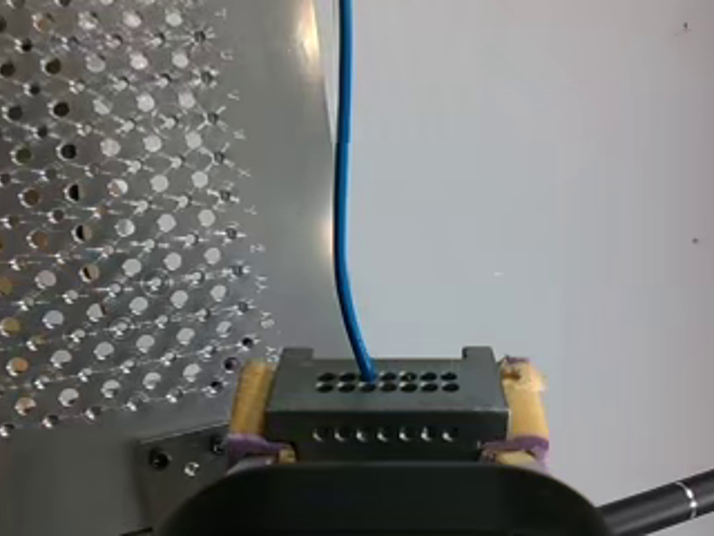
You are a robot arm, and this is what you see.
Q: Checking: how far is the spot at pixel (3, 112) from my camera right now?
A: 324mm
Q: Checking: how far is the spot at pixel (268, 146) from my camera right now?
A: 362mm
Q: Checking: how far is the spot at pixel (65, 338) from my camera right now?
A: 339mm
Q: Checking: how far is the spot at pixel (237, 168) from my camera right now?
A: 358mm
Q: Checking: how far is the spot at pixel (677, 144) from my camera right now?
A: 1229mm
